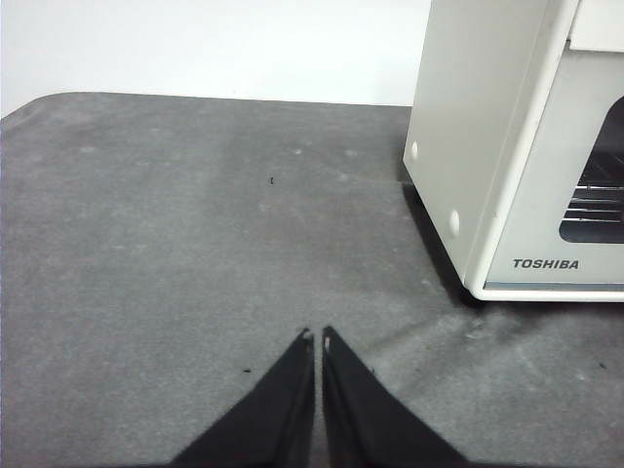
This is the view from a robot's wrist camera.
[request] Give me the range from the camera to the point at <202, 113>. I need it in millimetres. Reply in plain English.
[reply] 613 mm from the camera.
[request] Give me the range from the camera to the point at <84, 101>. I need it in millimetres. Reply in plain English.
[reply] 626 mm from the camera.
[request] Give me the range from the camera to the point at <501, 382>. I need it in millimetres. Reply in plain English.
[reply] 256 mm from the camera.
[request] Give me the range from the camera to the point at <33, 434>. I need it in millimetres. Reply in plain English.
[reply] 215 mm from the camera.
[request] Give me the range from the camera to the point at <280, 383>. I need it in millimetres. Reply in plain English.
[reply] 88 mm from the camera.
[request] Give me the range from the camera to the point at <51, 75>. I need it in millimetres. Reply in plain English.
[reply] 643 mm from the camera.
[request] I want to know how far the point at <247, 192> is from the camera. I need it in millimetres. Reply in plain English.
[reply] Somewhere near 433 mm.
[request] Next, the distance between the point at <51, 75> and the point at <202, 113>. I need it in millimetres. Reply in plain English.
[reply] About 237 mm.
